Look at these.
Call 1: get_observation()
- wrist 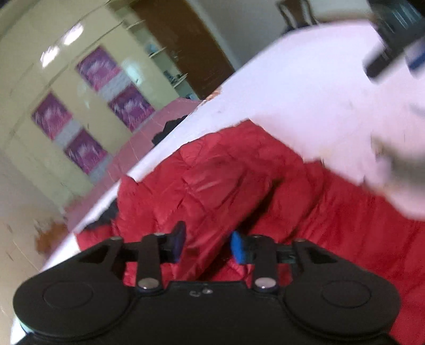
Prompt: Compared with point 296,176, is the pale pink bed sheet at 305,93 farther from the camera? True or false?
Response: true

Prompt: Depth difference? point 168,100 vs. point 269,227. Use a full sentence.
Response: With point 269,227 set to zero depth, point 168,100 sits at 194.6 cm.

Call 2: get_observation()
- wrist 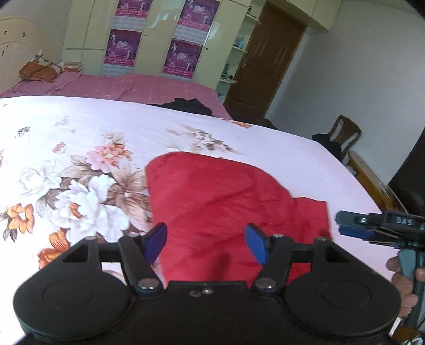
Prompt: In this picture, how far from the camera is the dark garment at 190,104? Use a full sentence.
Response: Seen from the camera, the dark garment at 190,104 lies at a depth of 107.4 cm.

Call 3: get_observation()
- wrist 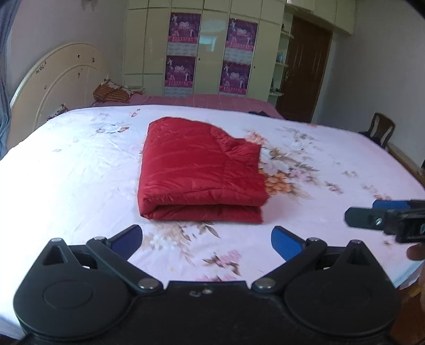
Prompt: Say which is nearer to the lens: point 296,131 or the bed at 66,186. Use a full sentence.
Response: Between the bed at 66,186 and point 296,131, the nearer to the camera turns out to be the bed at 66,186.

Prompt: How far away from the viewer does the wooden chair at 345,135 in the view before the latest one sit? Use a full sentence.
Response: Measured from the camera, the wooden chair at 345,135 in the view before the latest one is 179.3 cm away.

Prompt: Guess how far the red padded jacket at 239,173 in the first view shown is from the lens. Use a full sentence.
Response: The red padded jacket at 239,173 in the first view shown appears at a camera distance of 18.2 cm.

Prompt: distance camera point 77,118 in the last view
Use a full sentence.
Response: The z-distance from the camera to point 77,118 in the last view is 63.0 cm.

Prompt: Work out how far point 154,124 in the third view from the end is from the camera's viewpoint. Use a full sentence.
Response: As far as I can tell, point 154,124 in the third view from the end is 152.8 cm from the camera.

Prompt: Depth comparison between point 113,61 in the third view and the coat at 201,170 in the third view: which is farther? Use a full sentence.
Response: Of point 113,61 in the third view and the coat at 201,170 in the third view, the camera is farther from point 113,61 in the third view.

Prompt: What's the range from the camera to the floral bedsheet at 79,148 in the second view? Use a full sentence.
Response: The distance from the camera to the floral bedsheet at 79,148 in the second view is 32.9 cm.

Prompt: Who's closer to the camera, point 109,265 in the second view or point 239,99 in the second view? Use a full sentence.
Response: Between point 109,265 in the second view and point 239,99 in the second view, the one that comes first in depth is point 109,265 in the second view.

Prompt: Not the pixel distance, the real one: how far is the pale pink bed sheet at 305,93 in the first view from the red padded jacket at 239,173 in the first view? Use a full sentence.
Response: The distance from the pale pink bed sheet at 305,93 in the first view to the red padded jacket at 239,173 in the first view is 20.3 cm.

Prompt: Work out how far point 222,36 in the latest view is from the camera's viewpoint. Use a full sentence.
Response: Along the camera's viewing axis, point 222,36 in the latest view is 195.4 cm out.

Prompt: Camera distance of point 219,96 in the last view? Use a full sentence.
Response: In camera coordinates, point 219,96 in the last view has a depth of 201.6 cm.

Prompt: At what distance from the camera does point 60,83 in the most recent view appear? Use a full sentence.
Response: Point 60,83 in the most recent view has a depth from the camera of 93.7 cm.

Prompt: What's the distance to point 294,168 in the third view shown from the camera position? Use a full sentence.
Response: The distance from the camera to point 294,168 in the third view shown is 51.6 cm.

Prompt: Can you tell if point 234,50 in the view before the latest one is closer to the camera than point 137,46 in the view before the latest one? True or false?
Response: false

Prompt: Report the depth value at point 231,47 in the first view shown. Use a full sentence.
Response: Point 231,47 in the first view shown lies at roughly 254.0 cm from the camera.

